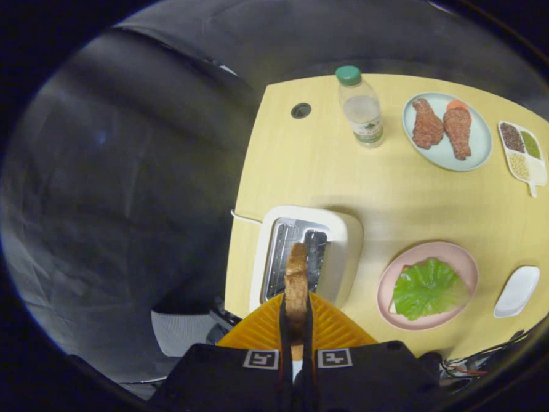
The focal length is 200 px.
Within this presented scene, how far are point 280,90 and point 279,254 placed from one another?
1.900ft

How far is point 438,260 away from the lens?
26.4 cm

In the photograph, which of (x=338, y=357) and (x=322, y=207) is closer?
(x=338, y=357)

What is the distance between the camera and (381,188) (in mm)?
362

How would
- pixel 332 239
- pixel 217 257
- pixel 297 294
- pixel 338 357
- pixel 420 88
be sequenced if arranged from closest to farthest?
pixel 338 357, pixel 297 294, pixel 332 239, pixel 420 88, pixel 217 257

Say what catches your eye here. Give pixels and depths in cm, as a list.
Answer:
- pale wooden bench (330, 172): 42.5 cm

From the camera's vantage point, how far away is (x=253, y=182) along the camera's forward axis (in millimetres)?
539

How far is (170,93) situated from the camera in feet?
1.558

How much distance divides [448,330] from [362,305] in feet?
0.737

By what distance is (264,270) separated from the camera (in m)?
0.276

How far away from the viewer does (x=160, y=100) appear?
0.464 meters

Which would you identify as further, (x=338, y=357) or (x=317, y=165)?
(x=317, y=165)

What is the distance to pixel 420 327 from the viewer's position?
0.247 meters

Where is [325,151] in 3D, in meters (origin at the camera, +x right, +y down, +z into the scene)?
(0.115, -0.144, 0.438)

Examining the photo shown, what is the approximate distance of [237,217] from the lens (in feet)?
1.797

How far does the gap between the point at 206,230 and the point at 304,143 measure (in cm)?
52.4

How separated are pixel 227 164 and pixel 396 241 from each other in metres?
0.637

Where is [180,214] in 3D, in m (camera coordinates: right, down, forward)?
(-0.331, 0.030, 0.652)
